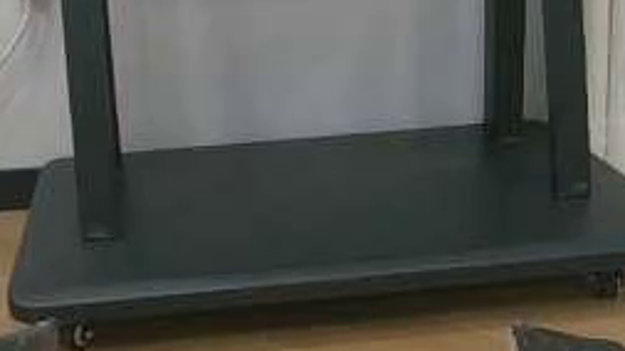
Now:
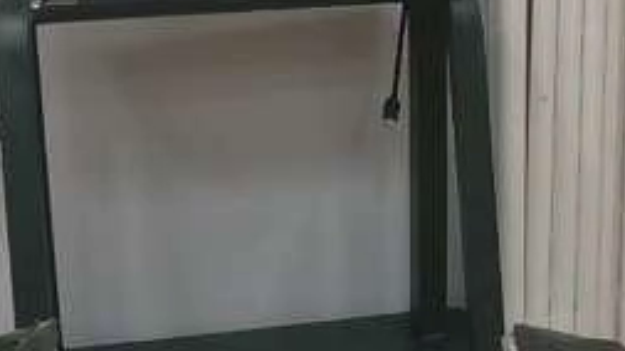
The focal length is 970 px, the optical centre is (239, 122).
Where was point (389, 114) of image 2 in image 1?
out of view
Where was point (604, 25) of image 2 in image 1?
out of view
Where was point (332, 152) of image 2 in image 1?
out of view
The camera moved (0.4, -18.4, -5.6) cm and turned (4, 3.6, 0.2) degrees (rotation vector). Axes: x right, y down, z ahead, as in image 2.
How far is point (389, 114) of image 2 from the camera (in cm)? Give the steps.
Match in image 1: out of view, so can't triangulate
Depth: about 124.0 cm
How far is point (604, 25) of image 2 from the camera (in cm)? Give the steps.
Match in image 1: out of view, so can't triangulate
Depth: about 124.4 cm
